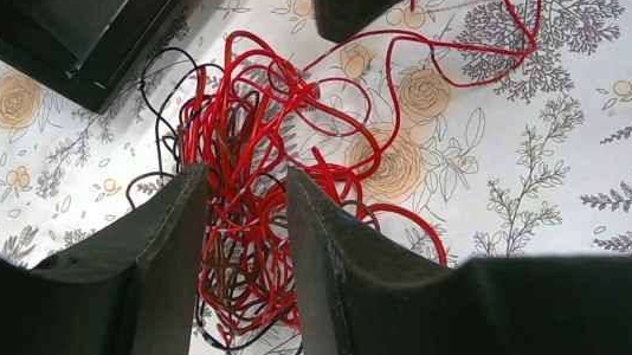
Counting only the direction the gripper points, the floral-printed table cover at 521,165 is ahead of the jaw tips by 5 cm.
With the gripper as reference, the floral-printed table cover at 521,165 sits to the right.
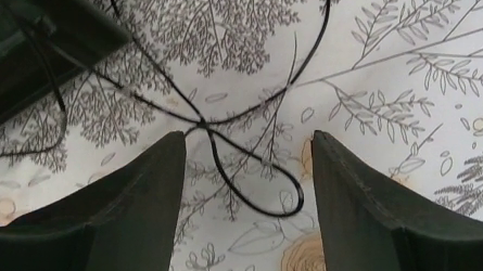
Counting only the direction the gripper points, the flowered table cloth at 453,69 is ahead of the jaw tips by 4 cm.
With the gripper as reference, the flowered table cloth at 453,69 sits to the right.
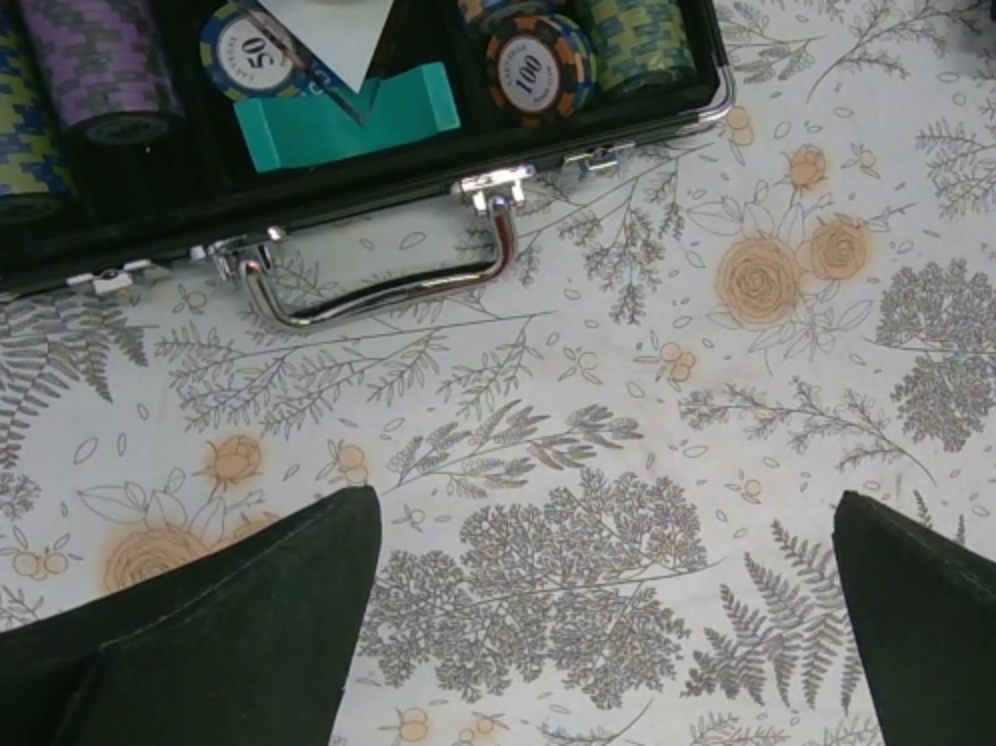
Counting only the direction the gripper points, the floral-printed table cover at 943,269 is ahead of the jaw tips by 21 cm.
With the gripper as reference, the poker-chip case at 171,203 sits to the left.
